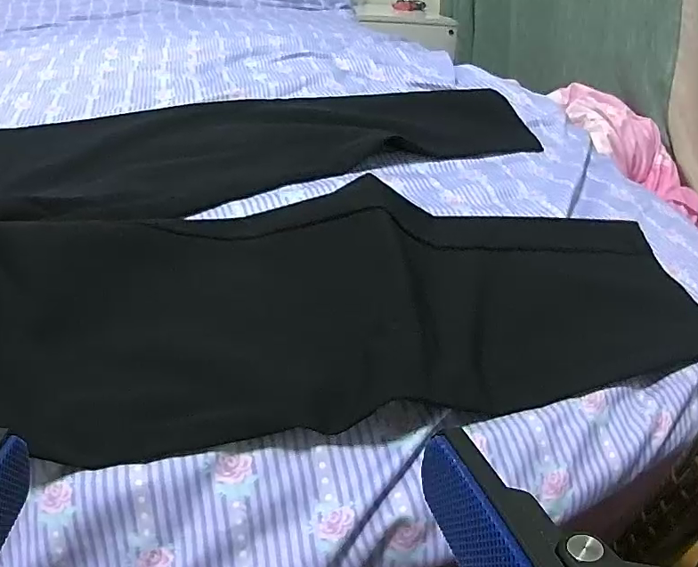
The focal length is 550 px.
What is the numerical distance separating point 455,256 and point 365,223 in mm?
78

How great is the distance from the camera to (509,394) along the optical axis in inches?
13.48

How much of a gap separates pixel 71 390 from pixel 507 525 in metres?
0.28

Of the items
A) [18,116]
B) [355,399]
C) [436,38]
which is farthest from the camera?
[436,38]

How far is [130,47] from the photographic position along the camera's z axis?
88.6cm

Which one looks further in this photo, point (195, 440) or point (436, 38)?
point (436, 38)

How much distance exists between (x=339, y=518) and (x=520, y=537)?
21.7 cm

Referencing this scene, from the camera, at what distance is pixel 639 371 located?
361mm

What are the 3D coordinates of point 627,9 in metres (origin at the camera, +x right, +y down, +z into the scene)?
(0.828, -0.737, 1.264)

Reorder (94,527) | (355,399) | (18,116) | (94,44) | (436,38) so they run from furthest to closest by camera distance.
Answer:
(436,38)
(94,44)
(18,116)
(355,399)
(94,527)

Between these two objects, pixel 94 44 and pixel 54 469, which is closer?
pixel 54 469

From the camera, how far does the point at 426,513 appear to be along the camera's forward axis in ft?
0.94

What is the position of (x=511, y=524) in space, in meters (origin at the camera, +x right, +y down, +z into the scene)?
(0.030, 0.041, 0.086)

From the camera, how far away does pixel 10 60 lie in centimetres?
82.1

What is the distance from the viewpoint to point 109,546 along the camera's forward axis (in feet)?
0.81

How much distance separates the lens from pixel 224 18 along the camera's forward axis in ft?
4.22

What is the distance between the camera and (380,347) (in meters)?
0.33

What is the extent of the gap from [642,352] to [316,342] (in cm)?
25.1

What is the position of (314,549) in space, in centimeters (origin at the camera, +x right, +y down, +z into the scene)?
(-1.3, 14.2, 27.1)

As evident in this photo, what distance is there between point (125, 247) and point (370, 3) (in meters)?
2.29

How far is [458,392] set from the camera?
326mm

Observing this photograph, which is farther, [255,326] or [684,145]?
[684,145]

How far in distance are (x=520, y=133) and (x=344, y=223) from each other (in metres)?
0.36
